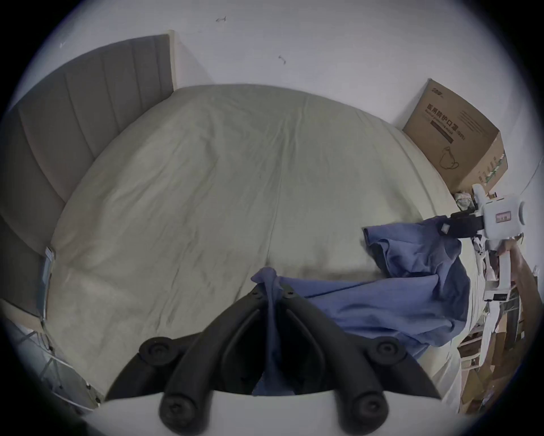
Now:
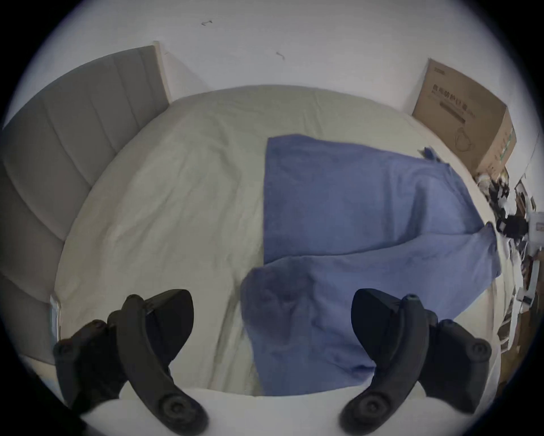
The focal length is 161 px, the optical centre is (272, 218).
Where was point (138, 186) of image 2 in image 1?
[139, 160]
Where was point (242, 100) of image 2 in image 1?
[238, 98]
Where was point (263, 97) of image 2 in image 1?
[257, 98]
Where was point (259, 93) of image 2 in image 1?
[254, 94]
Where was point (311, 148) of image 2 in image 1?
[280, 146]
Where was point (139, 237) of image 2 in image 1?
[134, 197]
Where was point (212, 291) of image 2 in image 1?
[181, 236]
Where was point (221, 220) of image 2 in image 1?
[197, 190]
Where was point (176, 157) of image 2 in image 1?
[172, 141]
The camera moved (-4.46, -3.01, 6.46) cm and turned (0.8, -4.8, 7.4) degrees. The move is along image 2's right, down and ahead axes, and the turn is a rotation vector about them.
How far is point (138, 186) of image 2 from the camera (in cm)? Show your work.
In image 1: (139, 160)
Lens distortion: too large to triangulate
Depth ≈ 22.2 cm
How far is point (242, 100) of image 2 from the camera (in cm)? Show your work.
In image 1: (238, 98)
Lens distortion: too large to triangulate
Depth ≈ 45.3 cm
